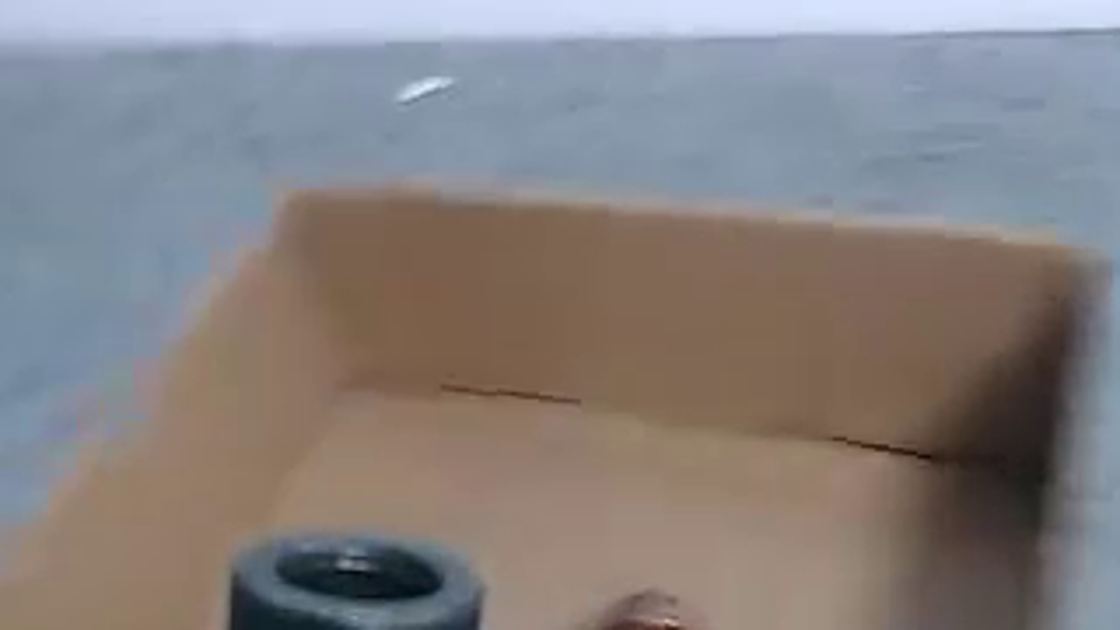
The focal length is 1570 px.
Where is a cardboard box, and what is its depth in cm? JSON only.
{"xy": [778, 421], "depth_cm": 31.0}
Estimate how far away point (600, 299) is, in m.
0.308
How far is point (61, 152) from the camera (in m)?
0.469
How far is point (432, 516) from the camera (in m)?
0.314
